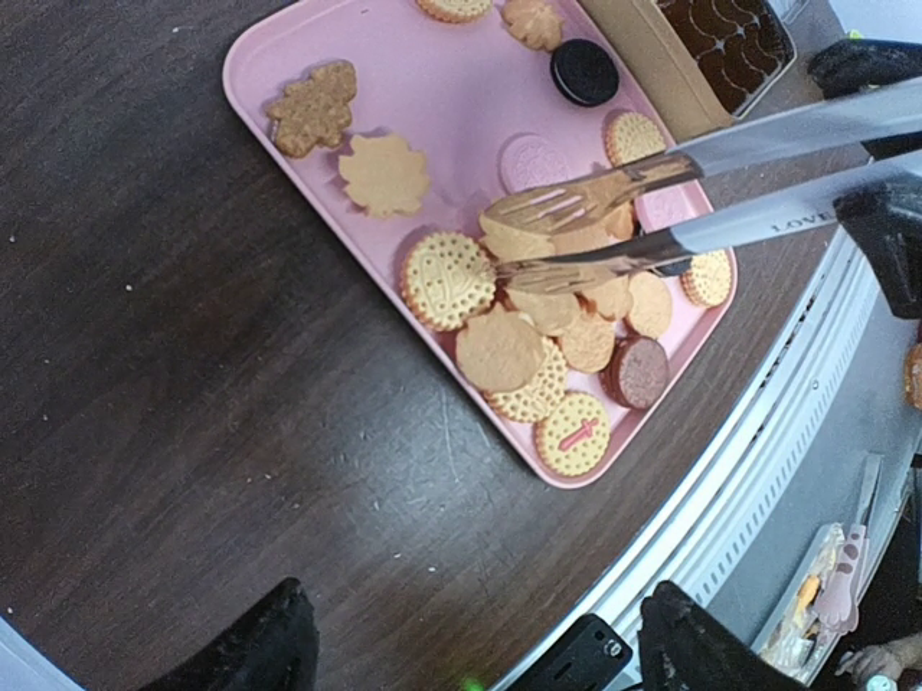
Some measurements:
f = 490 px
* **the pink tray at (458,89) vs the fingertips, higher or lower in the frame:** Higher.
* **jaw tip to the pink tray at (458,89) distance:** 24.5 cm.
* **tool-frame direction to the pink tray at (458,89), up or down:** Up.
